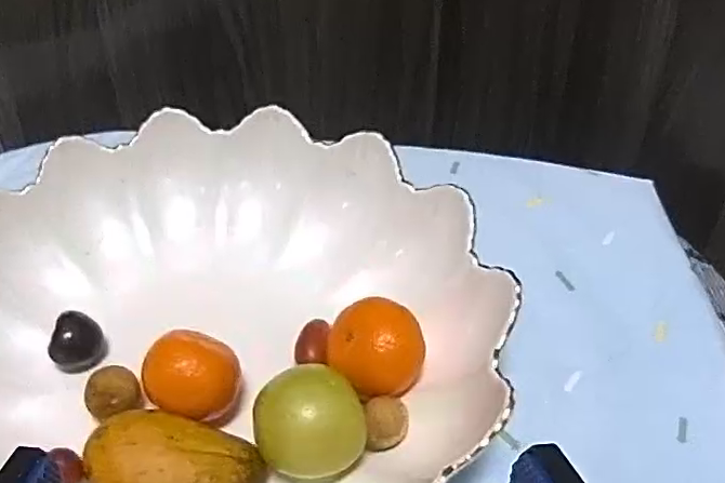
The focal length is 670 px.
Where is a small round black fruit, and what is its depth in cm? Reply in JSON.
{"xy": [79, 344], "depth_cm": 31.7}
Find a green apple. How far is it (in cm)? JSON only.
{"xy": [307, 416], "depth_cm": 25.7}
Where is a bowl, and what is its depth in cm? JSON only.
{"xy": [253, 231], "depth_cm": 37.8}
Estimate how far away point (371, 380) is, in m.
0.286
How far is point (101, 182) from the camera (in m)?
0.371
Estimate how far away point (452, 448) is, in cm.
24.4
